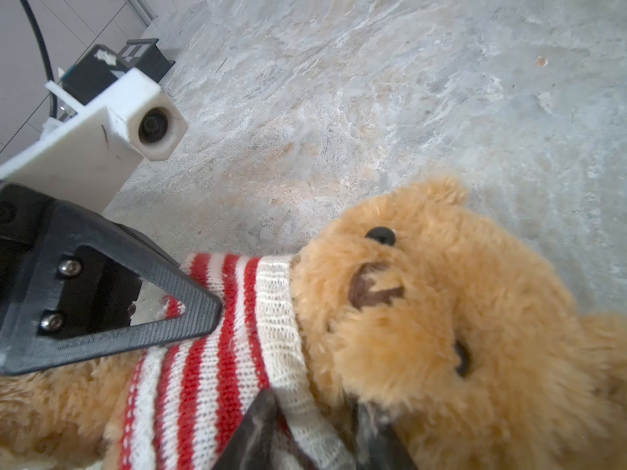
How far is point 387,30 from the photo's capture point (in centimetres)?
31.2

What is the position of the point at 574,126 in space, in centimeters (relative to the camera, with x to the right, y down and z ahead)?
(17.7, -6.8, 18.8)

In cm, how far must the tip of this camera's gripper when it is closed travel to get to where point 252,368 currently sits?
2.2

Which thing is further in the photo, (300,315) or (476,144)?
(476,144)

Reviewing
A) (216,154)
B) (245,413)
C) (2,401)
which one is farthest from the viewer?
(216,154)

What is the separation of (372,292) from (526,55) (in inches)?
10.19

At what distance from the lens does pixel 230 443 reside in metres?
0.064

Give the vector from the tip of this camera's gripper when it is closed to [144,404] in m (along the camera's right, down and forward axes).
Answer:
(-0.058, 0.001, 0.000)

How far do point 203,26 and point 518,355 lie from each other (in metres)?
0.663

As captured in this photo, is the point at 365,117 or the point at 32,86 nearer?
the point at 365,117

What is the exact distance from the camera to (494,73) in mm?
232

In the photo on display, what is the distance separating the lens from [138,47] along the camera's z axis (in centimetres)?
49.4

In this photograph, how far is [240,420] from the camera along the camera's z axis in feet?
0.274

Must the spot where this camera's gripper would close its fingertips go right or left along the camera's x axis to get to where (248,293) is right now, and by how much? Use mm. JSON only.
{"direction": "left", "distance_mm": 24}

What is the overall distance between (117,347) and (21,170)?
0.087m

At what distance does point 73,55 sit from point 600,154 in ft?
2.939

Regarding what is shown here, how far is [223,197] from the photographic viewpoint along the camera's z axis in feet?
0.931

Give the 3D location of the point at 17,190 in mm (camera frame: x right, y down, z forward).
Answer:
(-113, -16, 100)

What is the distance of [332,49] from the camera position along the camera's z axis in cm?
33.5

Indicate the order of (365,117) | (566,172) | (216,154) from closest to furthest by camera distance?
(566,172) → (365,117) → (216,154)

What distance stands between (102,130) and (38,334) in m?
0.091

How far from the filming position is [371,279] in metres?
0.091

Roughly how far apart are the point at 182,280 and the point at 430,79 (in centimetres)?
26.6

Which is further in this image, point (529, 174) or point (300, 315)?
point (529, 174)

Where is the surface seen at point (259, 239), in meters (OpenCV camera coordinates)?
(-0.050, 0.005, 0.240)

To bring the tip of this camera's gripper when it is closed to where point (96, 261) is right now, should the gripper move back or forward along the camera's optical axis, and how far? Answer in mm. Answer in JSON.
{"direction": "forward", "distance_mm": 25}

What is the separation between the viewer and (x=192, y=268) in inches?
4.75
